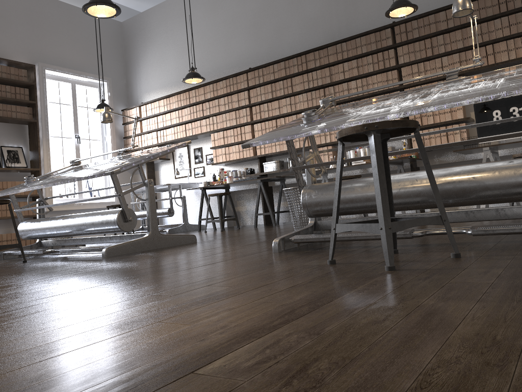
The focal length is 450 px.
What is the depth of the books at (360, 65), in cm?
609.0
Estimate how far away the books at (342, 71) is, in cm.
623.9
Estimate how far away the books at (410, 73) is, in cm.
570.4
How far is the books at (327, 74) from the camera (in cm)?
635.8
